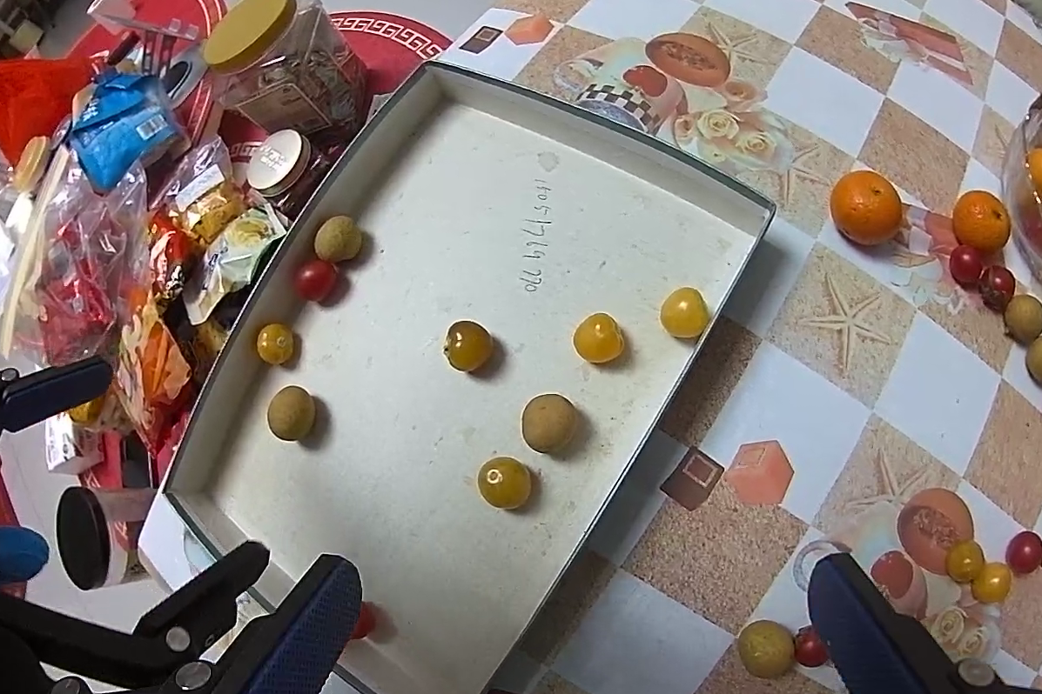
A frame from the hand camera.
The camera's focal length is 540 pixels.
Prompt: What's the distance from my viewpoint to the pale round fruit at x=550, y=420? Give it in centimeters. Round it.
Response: 23 cm.

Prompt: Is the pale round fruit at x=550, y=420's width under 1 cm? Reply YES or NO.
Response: NO.

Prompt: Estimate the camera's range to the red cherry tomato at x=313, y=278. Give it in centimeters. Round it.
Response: 25 cm.

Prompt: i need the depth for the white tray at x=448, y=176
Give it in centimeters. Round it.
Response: 27 cm.

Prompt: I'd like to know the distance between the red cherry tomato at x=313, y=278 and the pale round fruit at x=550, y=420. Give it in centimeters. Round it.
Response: 15 cm.

